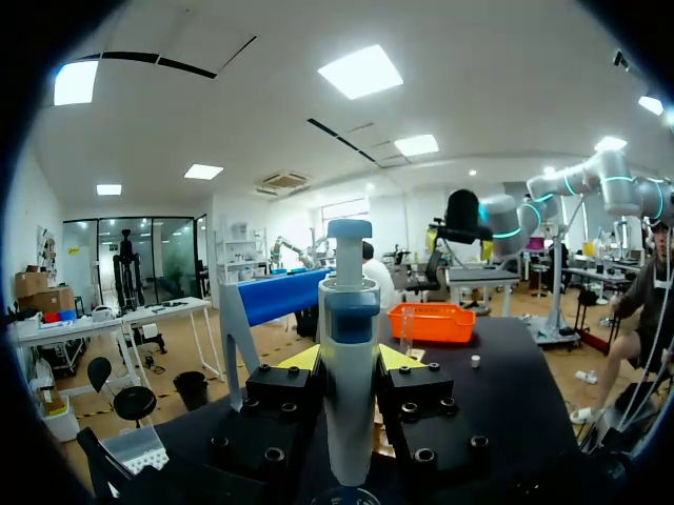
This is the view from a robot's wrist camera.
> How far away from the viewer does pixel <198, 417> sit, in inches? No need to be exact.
about 12 in
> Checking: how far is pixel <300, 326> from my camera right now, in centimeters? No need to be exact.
about 168 cm
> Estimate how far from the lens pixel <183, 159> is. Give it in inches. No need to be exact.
about 96 in
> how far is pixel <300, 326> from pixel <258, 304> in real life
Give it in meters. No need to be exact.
about 1.44 m
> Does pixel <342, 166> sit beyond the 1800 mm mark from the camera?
yes
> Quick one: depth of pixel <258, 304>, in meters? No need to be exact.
about 0.33 m
